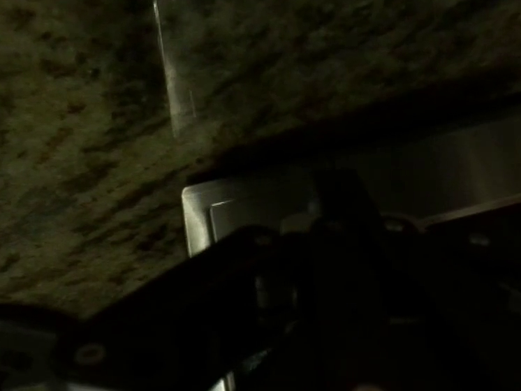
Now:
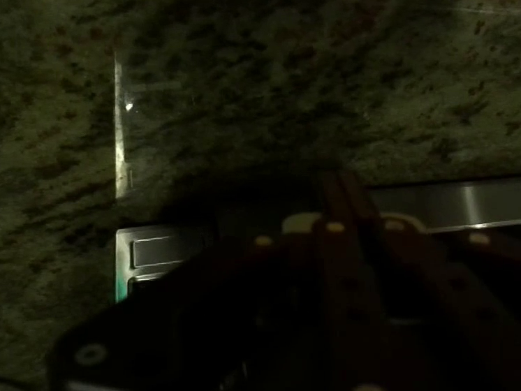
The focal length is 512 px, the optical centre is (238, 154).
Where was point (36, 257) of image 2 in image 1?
[112, 270]
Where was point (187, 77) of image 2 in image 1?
[234, 5]
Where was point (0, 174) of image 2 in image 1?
[21, 200]
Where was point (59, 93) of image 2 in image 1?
[45, 82]
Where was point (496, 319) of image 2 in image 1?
on the gripper
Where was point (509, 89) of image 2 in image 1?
out of view
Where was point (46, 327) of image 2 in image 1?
hidden
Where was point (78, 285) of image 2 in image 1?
hidden
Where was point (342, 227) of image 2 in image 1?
on the gripper
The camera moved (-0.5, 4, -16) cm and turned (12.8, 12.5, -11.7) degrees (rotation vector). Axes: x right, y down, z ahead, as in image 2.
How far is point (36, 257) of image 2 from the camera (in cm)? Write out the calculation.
Match in image 1: (112, 270)
Lens distortion: small
With the camera's turn undone = (112, 270) rotated by (-12.8, -12.5, 11.7) degrees = (-69, 369)
Disparity in y = 369 - 257 = 112 px
Pixels from centre = 369 - 154 = 215 px
Depth = (focal length * move down - pixels from centre * move ahead) / disparity = (512 * 4 - 215 * (-16)) / 112 = (2048 - (-3440)) / 112 = 5488 / 112 = 49.0 cm
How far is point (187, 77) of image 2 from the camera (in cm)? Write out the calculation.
Match in image 1: (234, 5)
Lens distortion: small
With the camera's turn undone = (234, 5) rotated by (-12.8, -12.5, 11.7) degrees = (142, 112)
Disparity in x = 142 - 187 = -45 px
Pixels from centre = 142 - 238 = -96 px
Depth = (focal length * move right - pixels from centre * move ahead) / disparity = (512 * (-0.5) - (-96) * (-16)) / (-45) = (-256 - 1536) / (-45) = -1792 / (-45) = 39.8 cm
